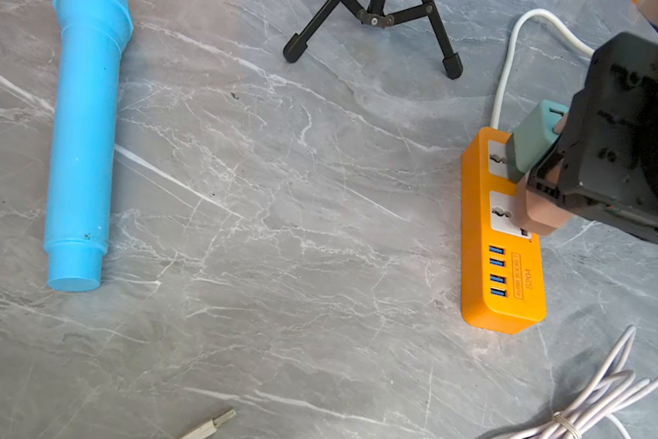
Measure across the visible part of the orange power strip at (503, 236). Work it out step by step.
Actual size ≈ 16.0 cm
Endpoints: (503, 132), (503, 332)
Apparent size = 332 − 132 = 200 px
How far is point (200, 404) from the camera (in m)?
0.217
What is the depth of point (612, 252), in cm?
33.4
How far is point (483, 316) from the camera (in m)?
0.260
